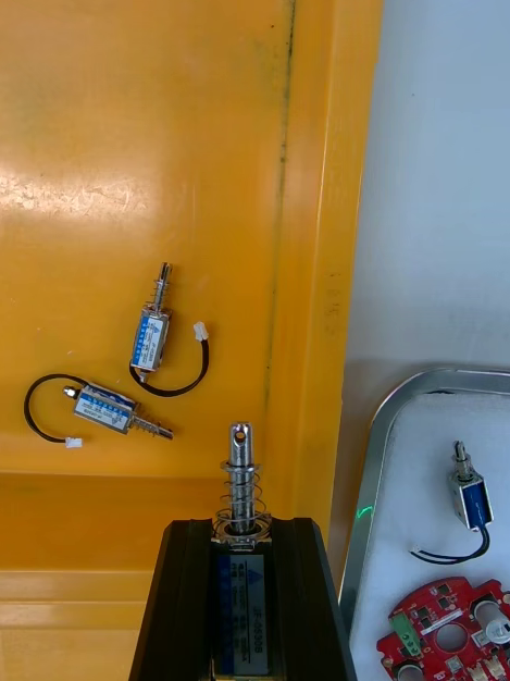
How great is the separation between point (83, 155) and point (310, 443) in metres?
0.170

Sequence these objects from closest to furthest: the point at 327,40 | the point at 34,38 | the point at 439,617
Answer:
the point at 327,40 → the point at 34,38 → the point at 439,617

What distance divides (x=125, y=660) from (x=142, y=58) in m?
0.341

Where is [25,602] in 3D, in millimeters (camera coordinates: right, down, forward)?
(-97, 110, 178)

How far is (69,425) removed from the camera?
23.0 cm

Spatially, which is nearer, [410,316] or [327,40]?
[327,40]

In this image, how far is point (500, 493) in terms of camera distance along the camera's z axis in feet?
0.841

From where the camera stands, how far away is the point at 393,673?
0.271 metres

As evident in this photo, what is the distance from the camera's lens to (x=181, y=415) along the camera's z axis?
0.233m

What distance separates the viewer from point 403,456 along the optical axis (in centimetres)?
24.6

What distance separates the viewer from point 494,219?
8.85 inches

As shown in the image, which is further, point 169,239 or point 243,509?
point 169,239

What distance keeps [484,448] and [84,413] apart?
22.2 centimetres

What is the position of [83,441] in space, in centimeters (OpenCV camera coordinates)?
(-9.4, 5.5, 23.2)

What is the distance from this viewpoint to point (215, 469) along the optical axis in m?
0.241

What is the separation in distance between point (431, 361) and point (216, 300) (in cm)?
12.3

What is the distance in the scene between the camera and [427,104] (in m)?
0.210

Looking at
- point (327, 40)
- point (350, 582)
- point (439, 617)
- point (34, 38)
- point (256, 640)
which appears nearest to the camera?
point (256, 640)

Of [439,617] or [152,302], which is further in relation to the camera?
[439,617]

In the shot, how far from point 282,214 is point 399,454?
0.148m

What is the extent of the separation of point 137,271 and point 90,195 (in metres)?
0.043

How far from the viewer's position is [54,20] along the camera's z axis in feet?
0.616

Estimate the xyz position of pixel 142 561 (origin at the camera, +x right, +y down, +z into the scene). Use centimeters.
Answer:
(-4.8, 9.5, 18.4)
